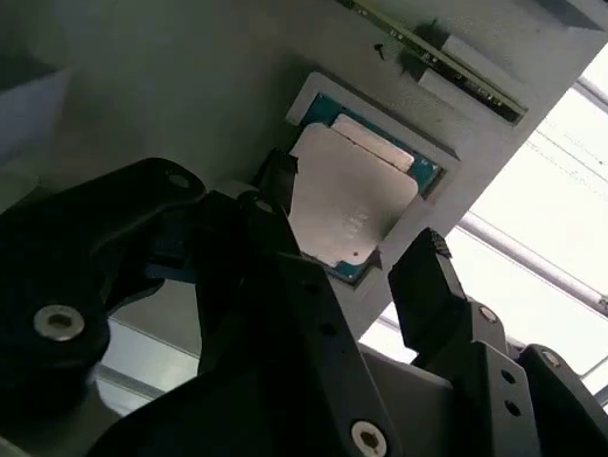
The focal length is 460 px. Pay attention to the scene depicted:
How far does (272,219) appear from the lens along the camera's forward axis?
0.11 metres

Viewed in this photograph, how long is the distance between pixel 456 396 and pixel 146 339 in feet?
0.53

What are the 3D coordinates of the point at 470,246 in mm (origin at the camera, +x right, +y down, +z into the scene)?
(67, 7, 182)

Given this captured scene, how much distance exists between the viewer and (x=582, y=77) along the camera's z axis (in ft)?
0.49

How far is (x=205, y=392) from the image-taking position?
7.0 cm

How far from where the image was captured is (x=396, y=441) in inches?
2.55

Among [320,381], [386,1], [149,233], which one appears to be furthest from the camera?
[386,1]

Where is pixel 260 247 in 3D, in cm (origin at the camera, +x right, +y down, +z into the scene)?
(-0.9, 0.4, 9.9)

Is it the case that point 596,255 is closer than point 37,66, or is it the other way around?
point 37,66

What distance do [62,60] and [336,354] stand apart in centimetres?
13.5

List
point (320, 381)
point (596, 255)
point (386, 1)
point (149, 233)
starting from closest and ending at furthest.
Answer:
point (320, 381)
point (149, 233)
point (386, 1)
point (596, 255)

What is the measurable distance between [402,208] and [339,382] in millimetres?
93

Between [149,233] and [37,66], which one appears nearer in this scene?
[149,233]

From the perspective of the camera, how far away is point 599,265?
0.18 m

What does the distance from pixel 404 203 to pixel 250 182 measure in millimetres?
55

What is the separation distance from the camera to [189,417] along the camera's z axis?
0.213ft

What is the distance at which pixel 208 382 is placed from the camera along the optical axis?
0.07 m

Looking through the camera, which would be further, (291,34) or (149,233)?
(291,34)

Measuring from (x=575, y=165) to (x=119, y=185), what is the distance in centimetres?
15.4

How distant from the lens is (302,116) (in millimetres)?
143

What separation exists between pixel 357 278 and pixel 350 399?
0.349 feet

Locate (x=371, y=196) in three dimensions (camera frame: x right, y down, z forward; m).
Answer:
(0.022, -0.010, 0.152)

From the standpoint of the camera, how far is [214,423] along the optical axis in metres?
0.07
